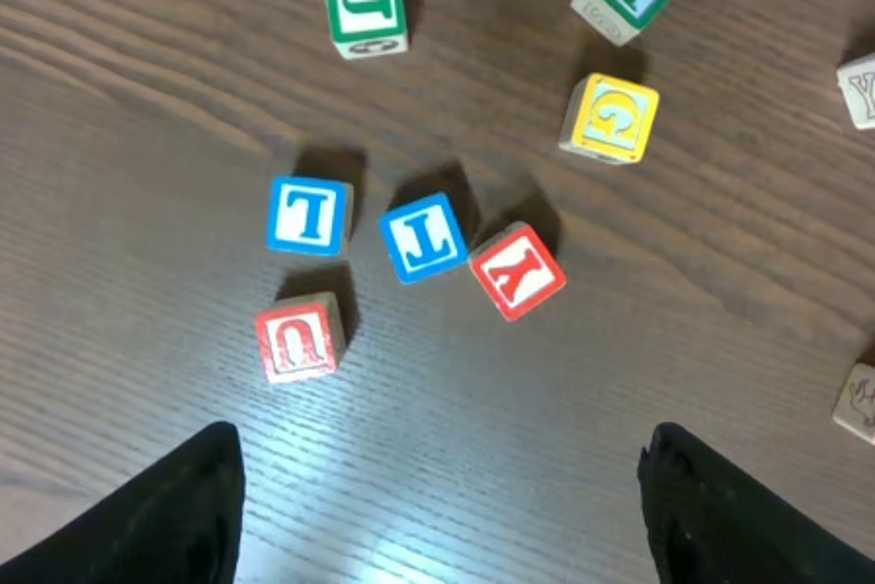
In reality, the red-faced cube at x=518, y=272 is 3.0 cm wide.
